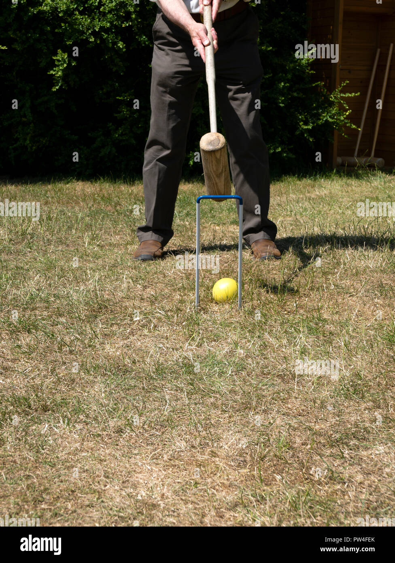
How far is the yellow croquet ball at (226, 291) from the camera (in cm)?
284.8
